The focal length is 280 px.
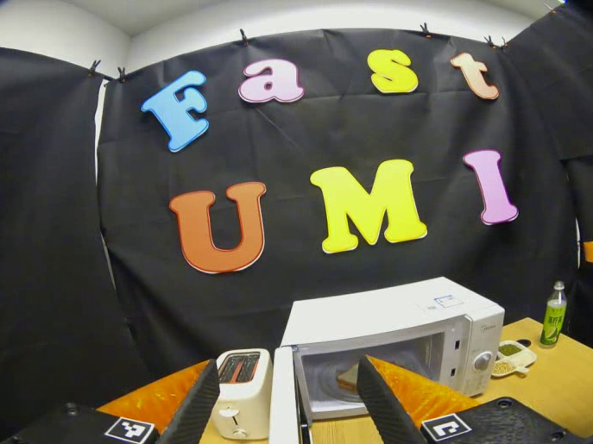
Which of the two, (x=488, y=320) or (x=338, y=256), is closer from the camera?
(x=488, y=320)

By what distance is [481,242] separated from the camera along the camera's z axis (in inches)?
30.82

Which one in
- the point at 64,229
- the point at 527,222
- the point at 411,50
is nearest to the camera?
the point at 64,229

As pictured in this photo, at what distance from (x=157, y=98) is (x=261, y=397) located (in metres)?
1.058

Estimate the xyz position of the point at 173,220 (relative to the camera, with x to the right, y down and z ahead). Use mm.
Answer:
(-388, -12, 815)

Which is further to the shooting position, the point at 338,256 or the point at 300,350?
the point at 338,256

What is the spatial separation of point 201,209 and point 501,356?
38.94 inches

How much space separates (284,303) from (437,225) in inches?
22.40

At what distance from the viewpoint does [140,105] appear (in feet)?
2.684

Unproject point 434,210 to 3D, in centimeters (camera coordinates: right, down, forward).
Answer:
(45.4, -5.0, 83.0)

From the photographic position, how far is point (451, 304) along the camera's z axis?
441 mm

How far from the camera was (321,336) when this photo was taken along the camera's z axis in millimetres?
415

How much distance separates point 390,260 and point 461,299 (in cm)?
37.1

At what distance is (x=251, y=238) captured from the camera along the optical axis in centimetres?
81.8

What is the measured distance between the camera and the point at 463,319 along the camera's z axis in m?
0.392

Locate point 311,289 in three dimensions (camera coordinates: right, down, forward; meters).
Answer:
(0.045, 0.231, 0.812)

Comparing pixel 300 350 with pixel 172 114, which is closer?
pixel 300 350

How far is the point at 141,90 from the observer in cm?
82.1

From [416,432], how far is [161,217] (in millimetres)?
883

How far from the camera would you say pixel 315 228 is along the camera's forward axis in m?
0.827

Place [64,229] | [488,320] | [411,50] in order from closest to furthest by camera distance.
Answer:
[488,320]
[64,229]
[411,50]

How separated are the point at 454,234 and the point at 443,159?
29.1cm

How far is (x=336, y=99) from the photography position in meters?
0.842
